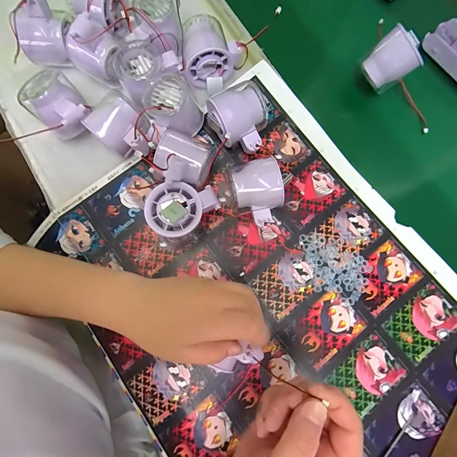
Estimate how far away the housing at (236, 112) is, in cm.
32.1
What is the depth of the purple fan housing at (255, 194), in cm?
30.6
